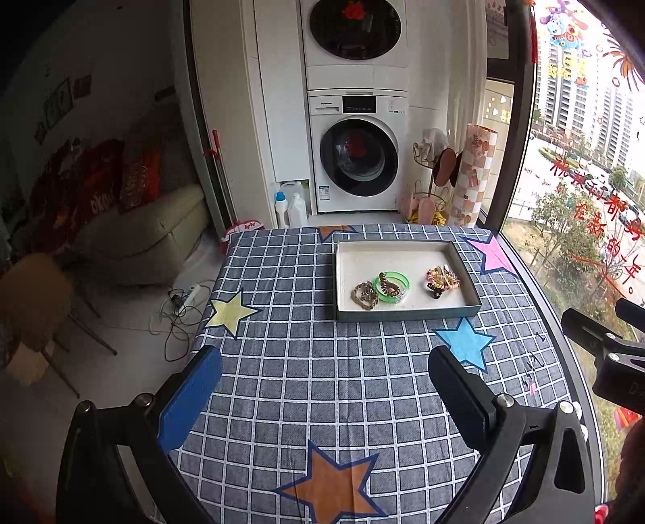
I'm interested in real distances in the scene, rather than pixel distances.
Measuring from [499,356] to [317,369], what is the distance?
34.4 centimetres

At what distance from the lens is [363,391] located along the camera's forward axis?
0.361 m

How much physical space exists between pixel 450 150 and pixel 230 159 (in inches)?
46.00

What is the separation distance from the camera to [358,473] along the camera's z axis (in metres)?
0.267

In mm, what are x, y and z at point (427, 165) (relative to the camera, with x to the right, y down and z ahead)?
(620, -664, 1305)

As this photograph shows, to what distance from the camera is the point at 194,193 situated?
121.5 centimetres

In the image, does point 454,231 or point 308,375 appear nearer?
point 308,375

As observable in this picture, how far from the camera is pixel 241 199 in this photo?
50.79 inches

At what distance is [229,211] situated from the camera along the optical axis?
1.297 meters

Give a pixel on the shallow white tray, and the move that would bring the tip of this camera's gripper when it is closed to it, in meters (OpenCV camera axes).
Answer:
[407, 315], offset (0.152, 0.037, 0.305)

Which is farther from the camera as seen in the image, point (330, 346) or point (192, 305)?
point (192, 305)

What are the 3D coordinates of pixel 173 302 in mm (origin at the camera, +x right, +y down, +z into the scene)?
(-842, 152, 1195)

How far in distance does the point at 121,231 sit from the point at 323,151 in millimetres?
1264

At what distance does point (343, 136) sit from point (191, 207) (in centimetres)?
94.3

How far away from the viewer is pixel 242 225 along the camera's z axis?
134.2cm

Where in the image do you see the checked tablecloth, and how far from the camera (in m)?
(323, 383), 0.376 m

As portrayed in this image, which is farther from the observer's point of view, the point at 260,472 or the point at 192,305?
the point at 192,305

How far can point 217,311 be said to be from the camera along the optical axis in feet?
1.610

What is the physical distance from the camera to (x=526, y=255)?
1.051 metres
